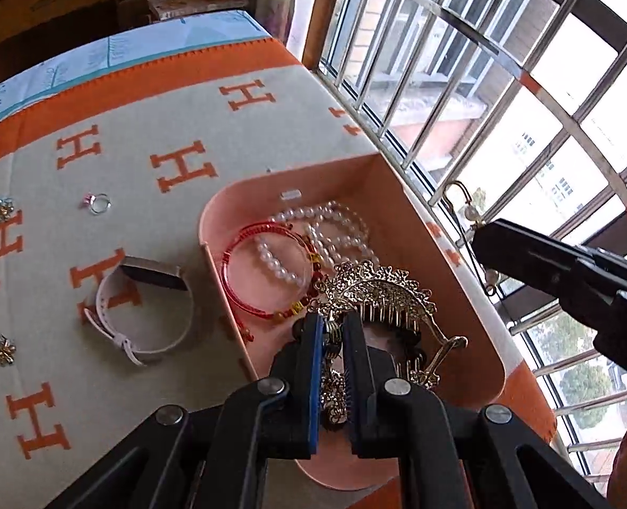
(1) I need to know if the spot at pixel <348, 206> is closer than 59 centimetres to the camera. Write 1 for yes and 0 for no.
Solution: 1
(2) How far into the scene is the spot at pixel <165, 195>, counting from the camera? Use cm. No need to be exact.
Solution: Around 23 centimetres.
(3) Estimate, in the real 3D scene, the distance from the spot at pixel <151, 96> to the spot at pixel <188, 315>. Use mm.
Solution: They're about 231 millimetres apart.
